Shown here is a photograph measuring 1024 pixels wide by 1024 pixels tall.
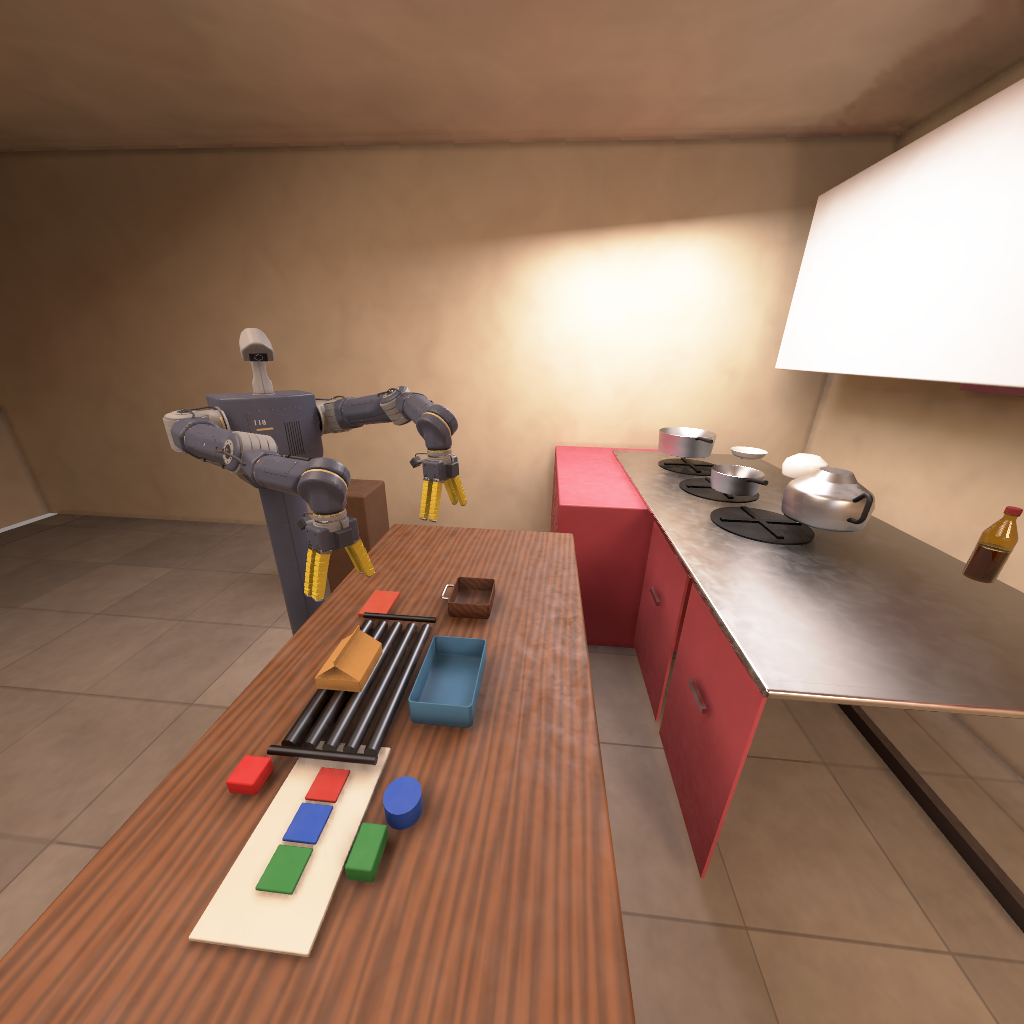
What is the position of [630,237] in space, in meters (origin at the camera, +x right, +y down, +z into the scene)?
(0.771, -1.786, 2.579)

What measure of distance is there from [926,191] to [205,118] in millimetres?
3609

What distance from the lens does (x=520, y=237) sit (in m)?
2.633

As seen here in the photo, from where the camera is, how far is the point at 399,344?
2951 mm

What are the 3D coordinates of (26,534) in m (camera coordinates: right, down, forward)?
(-4.129, 0.191, 3.373)

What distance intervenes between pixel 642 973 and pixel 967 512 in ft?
7.433

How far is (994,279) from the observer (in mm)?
1335

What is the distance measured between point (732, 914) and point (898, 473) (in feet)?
7.466

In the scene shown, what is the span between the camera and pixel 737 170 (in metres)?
2.406

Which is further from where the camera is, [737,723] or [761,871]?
[761,871]

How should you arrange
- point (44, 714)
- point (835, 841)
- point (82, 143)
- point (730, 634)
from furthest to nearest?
1. point (82, 143)
2. point (44, 714)
3. point (835, 841)
4. point (730, 634)

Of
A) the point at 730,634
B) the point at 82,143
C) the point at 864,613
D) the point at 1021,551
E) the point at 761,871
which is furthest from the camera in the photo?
the point at 82,143

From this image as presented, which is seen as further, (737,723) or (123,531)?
(123,531)

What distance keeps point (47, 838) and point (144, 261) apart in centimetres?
349.9

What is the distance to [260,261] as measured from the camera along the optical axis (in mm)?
2824

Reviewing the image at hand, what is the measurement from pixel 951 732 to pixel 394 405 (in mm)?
2707

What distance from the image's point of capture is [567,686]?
90.7 centimetres

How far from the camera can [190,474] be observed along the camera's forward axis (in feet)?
11.525

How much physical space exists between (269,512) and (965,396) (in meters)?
3.103

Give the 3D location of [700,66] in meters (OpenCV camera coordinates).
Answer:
(0.842, -1.990, 1.771)

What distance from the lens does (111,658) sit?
2.070 metres

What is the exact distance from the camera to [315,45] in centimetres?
169.5

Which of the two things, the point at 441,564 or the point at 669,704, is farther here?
the point at 669,704
